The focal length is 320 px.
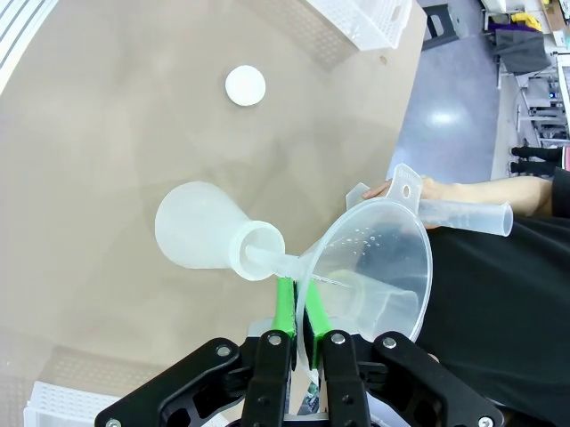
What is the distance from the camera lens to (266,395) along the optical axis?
0.250 ft

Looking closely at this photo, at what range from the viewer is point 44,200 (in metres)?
0.281

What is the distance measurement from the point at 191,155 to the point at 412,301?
304 millimetres

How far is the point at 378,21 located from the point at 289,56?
0.731 feet

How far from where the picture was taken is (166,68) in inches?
13.44

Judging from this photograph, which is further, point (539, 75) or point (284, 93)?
point (539, 75)

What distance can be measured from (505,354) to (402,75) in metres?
0.553

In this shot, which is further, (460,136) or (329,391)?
(460,136)

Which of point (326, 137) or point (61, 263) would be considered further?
point (326, 137)

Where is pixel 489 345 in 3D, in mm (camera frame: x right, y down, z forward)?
(309, 195, 398)

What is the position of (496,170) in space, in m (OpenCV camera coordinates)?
(2.384, -0.548, 3.110)

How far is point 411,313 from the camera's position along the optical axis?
170mm

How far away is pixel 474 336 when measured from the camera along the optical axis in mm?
419

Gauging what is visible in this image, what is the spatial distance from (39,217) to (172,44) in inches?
10.17

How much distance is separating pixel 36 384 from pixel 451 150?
9.161 feet

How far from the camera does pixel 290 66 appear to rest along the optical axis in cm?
44.0

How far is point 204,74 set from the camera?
0.371 meters

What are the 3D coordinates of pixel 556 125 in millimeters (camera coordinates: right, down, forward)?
(4680, -1613, 4023)

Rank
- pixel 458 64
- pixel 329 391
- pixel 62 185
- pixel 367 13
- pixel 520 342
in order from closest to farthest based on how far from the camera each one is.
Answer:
pixel 329 391, pixel 62 185, pixel 520 342, pixel 367 13, pixel 458 64

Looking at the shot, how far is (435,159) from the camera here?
224.2 cm

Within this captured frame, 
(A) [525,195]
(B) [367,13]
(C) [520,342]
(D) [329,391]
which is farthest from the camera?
(B) [367,13]

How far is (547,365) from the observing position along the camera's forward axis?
32.5 centimetres

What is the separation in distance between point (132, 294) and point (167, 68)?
276mm
